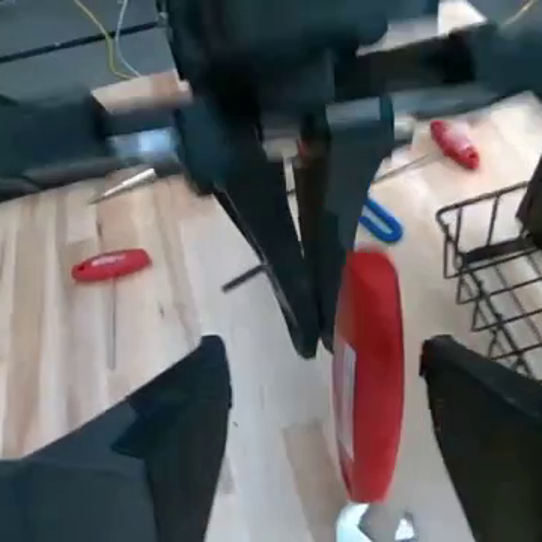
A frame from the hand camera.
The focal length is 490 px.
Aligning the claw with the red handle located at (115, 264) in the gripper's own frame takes 178 mm to the left and 107 mm down.
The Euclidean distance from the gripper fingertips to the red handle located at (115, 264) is 416 mm.
